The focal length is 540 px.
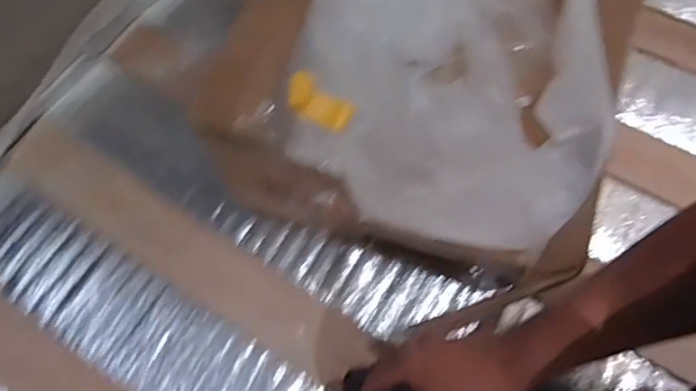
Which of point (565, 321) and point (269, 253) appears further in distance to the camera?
point (269, 253)

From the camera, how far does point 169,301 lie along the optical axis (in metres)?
0.648

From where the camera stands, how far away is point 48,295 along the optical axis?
646mm

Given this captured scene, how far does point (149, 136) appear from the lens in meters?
0.733

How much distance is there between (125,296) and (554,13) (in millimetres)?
618

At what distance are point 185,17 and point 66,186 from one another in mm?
296

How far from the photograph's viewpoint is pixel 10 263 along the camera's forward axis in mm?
660

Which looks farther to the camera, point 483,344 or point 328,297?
point 328,297

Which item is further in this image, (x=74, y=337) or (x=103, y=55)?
(x=103, y=55)

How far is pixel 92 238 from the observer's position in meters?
0.675

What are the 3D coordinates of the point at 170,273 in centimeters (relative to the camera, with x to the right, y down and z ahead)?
(-21.8, 9.5, 66.2)

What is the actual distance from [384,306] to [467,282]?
0.101 m

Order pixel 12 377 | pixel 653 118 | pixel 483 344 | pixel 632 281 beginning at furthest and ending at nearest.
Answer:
1. pixel 653 118
2. pixel 12 377
3. pixel 483 344
4. pixel 632 281

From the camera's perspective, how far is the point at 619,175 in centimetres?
66.7

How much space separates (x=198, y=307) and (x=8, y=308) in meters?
0.227

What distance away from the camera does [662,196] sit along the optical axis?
0.665m

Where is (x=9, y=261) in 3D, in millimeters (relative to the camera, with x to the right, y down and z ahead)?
(-417, 81, 662)

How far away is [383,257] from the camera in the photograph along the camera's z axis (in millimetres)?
657

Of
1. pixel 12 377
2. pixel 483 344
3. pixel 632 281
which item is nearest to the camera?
pixel 632 281

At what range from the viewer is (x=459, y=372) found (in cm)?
43.2

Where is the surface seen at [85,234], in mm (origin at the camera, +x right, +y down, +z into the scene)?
(-331, 49, 676)

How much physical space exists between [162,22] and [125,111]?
150mm

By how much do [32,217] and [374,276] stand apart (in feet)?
1.467
